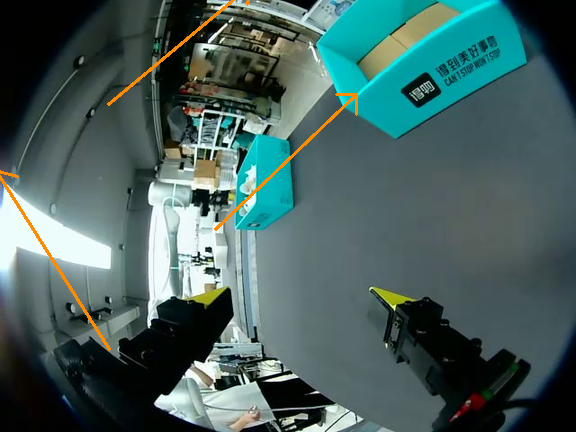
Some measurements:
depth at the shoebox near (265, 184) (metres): 0.63
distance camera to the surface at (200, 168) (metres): 2.63
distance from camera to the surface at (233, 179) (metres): 2.84
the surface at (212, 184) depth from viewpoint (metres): 2.83
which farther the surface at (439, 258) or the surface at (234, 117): surface at (234, 117)
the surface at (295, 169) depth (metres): 0.67
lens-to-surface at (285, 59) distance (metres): 3.24
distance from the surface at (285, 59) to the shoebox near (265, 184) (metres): 4.54
